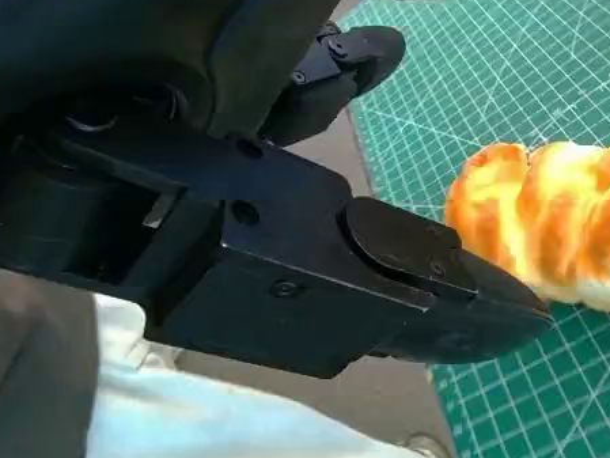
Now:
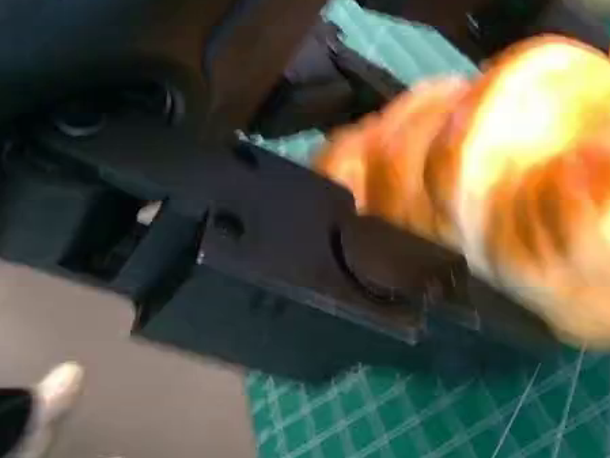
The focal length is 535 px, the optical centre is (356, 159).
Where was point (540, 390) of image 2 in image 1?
out of view
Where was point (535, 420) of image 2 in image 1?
out of view
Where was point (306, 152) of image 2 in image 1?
[450, 161]
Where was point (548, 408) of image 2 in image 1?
out of view
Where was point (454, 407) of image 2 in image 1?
[575, 350]
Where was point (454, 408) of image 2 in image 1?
[575, 351]
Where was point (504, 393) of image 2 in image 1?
out of view
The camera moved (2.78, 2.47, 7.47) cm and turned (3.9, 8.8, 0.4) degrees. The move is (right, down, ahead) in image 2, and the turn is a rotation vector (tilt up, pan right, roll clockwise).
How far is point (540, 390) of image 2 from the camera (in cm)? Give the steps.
Match in image 1: out of view, so can't triangulate
Depth: about 12.3 cm
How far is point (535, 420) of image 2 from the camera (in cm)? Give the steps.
Match in image 1: out of view, so can't triangulate
Depth: about 12.0 cm
